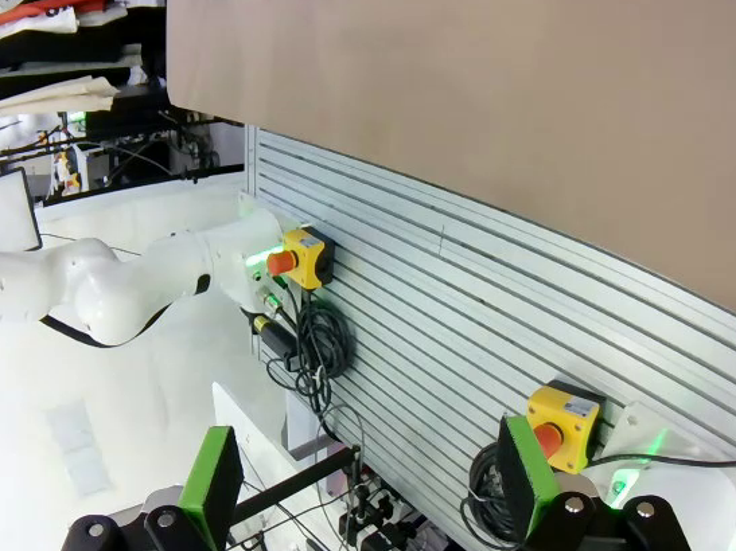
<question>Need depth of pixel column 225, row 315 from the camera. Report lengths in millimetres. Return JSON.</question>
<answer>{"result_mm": 1939}</answer>
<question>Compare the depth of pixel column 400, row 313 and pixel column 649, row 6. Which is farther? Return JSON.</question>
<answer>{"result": "pixel column 400, row 313"}</answer>
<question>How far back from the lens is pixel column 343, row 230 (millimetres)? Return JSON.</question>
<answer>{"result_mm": 780}</answer>
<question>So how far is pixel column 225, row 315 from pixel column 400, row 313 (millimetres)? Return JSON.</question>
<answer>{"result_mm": 1376}</answer>
